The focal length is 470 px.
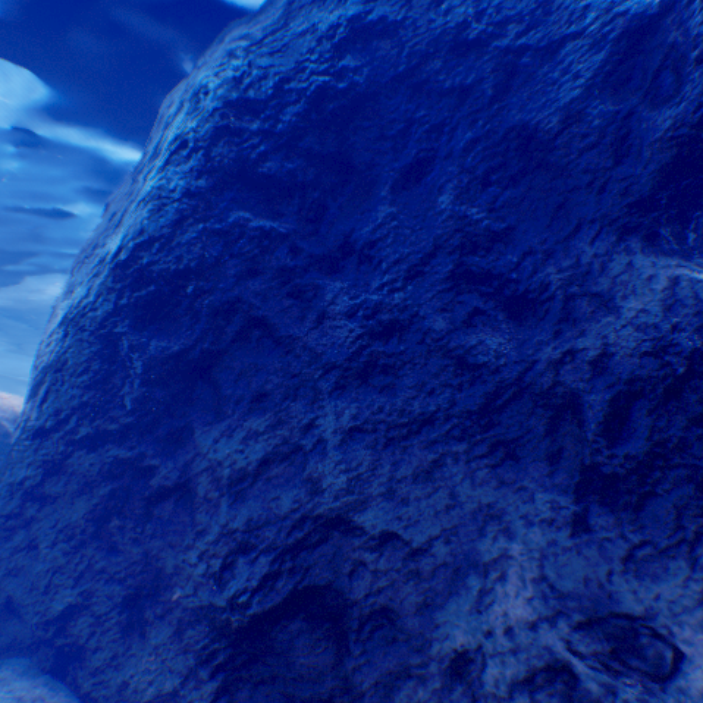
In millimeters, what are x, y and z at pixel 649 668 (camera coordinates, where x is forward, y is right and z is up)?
(3197, 1915, -2038)

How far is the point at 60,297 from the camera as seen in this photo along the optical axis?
6.03 m

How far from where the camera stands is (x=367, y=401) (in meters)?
4.80

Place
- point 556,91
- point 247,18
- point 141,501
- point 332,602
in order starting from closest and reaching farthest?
1. point 332,602
2. point 556,91
3. point 141,501
4. point 247,18

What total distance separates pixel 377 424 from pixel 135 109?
22.7 ft

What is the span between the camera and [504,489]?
14.1 ft

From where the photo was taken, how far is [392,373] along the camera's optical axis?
4.86m

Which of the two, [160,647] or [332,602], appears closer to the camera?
[332,602]

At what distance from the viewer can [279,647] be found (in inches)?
159

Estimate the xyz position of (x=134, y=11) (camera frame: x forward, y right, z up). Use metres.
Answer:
(6.19, -3.00, 4.71)

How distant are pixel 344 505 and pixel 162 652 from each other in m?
2.38

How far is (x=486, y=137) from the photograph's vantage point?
197 inches

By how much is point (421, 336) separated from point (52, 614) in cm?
520

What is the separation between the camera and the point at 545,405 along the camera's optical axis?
4336mm

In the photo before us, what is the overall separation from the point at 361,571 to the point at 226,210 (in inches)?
158

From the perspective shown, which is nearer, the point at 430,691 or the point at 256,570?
the point at 430,691

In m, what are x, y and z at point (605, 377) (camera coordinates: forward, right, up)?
(3.96, 2.07, -0.21)

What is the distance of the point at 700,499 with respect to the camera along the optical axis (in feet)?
11.5

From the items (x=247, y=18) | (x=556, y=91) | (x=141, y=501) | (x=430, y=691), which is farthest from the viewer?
(x=247, y=18)

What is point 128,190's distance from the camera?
599cm

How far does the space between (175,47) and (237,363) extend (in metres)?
5.14

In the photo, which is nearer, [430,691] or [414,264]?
[430,691]

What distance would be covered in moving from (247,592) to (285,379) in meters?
2.01
